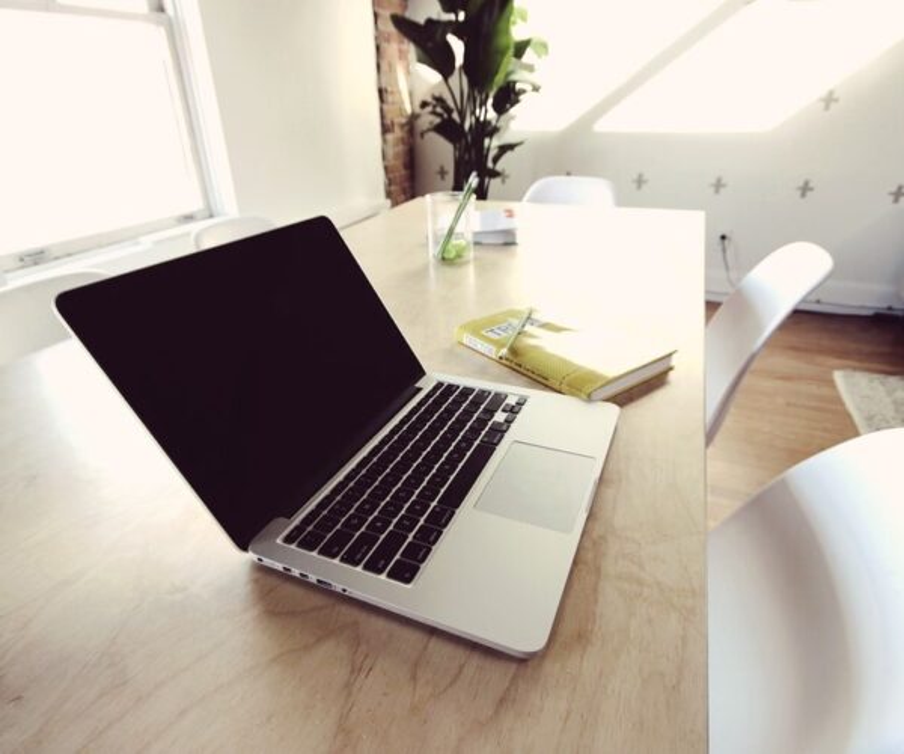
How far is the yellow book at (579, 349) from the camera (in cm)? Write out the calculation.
Edge pixels: (458, 327), (654, 378)
True size ≈ 27.5 cm
Size in the image = √((654 - 458)² + (378 - 327)²) = 203 px
Focal length ≈ 540 px
Distance = focal length · true size / size in the image = 540 · 27.5 / 203 = 73.2 cm
